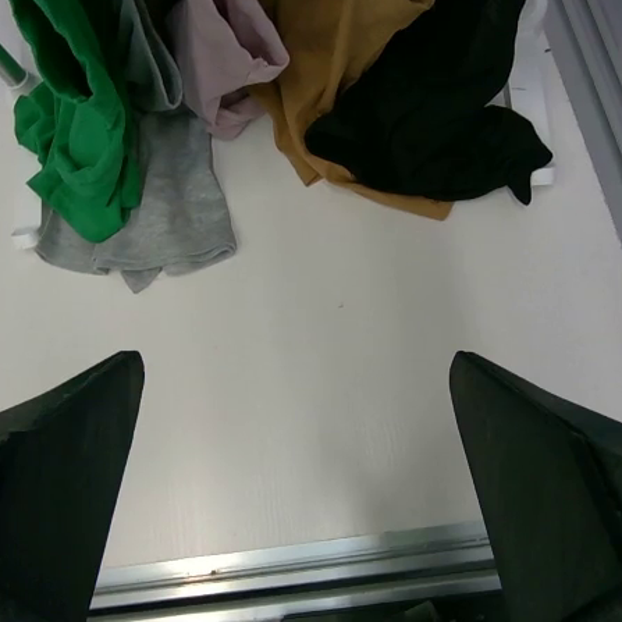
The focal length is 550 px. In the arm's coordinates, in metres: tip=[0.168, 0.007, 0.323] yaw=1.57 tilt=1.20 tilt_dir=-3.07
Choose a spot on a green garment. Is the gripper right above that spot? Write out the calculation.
Green garment: at (77, 124)
Where the gripper would land: (373, 438)
Offset right in the picture ≈ -0.252 m
Offset up in the picture ≈ 0.281 m
Picture right, in the arm's axes = (cos(yaw), sin(yaw)) = (cos(1.57), sin(1.57)) = (0.001, 1.000)
Picture up, in the arm's axes = (-sin(yaw), cos(yaw)) = (-1.000, 0.001)
Move = offset right · picture right + offset up · picture up = -0.252 · (0.001, 1.000) + 0.281 · (-1.000, 0.001) = (-0.281, -0.252) m
Goal = tip + move = (0.168, 0.007) + (-0.281, -0.252) = (-0.113, -0.245) m
Distance to move = √((-0.281)² + (-0.252)²) = 0.377 m
Lined up (within 0.02 m)? 0.377 ≥ 0.02, so no
